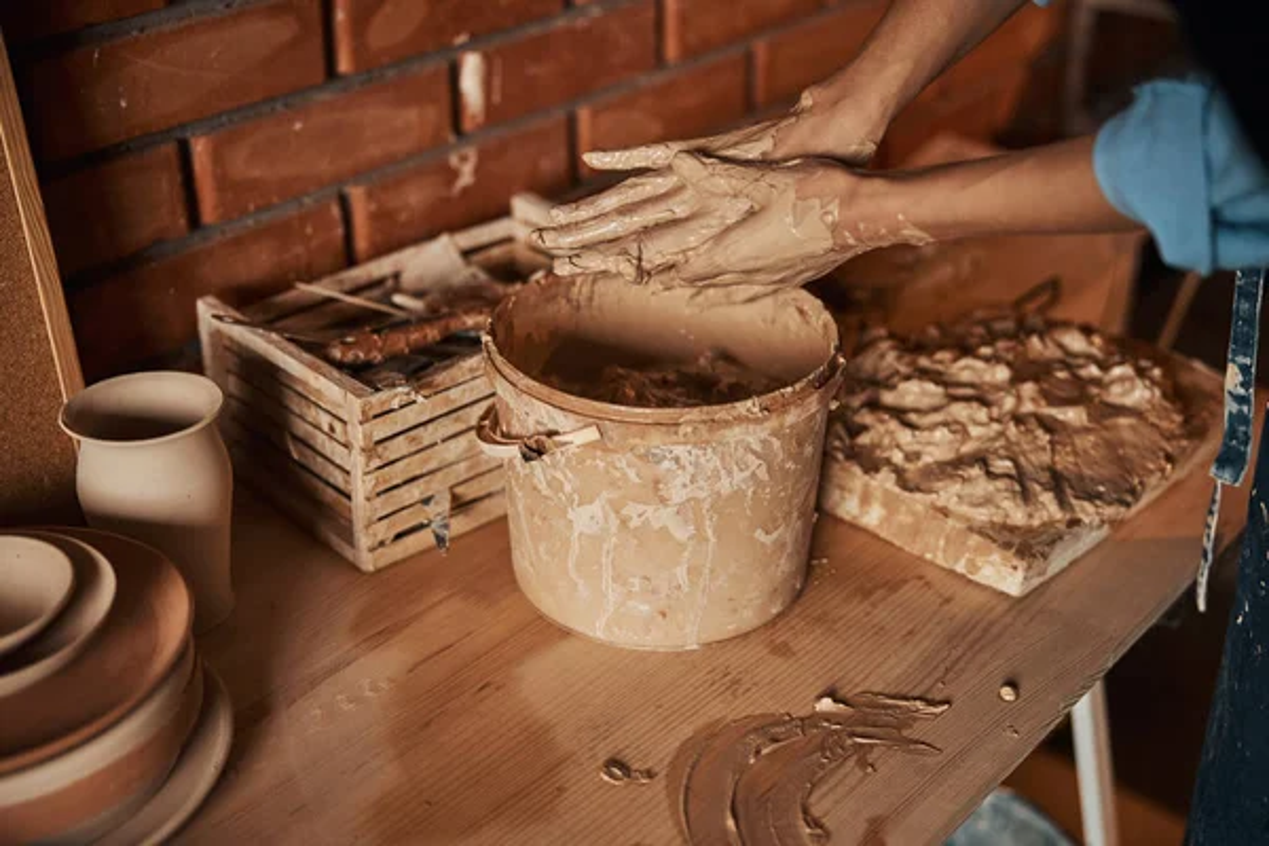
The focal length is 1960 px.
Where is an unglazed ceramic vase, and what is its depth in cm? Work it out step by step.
Pixel: (159, 474)
Edges: (117, 377), (223, 618)
Apparent size = √((223 - 117)² + (618 - 377)²) = 263 px
True size ≈ 17.8 cm
Depth = focal length × true size / apparent size = 1960 × 17.8 / 263 = 132.7 cm
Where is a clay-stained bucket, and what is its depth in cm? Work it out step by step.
Pixel: (660, 468)
Edges: (635, 286), (682, 646)
Apparent size = √((682 - 635)² + (646 - 286)²) = 363 px
True size ≈ 24.9 cm
Depth = focal length × true size / apparent size = 1960 × 24.9 / 363 = 134.4 cm
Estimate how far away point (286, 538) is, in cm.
147.1
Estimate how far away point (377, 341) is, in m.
1.45
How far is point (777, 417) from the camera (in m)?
1.29
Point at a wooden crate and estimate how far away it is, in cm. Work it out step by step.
Pixel: (356, 424)
Edges: (301, 521), (525, 195)
Apparent size = √((525 - 301)² + (521 - 195)²) = 396 px
True size ≈ 29.1 cm
Depth = focal length × true size / apparent size = 1960 × 29.1 / 396 = 144.0 cm
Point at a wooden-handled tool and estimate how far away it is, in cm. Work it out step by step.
Pixel: (402, 337)
Edges: (326, 358), (491, 309)
Apparent size = √((491 - 326)² + (358 - 309)²) = 172 px
True size ≈ 12.8 cm
Depth = focal length × true size / apparent size = 1960 × 12.8 / 172 = 145.9 cm
